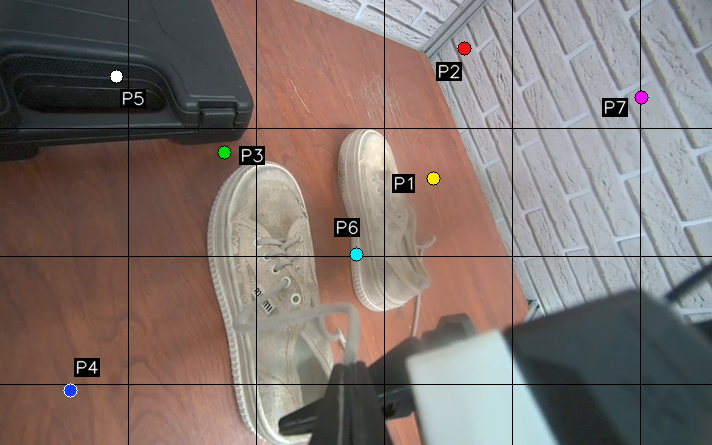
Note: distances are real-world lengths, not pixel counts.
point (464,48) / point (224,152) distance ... 700 millimetres
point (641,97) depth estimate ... 468 millimetres
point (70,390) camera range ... 174 millimetres
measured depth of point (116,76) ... 200 millimetres
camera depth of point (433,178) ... 539 millimetres
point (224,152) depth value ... 283 millimetres
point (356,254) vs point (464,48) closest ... point (356,254)
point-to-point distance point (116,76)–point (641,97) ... 791 millimetres
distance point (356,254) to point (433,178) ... 297 millimetres
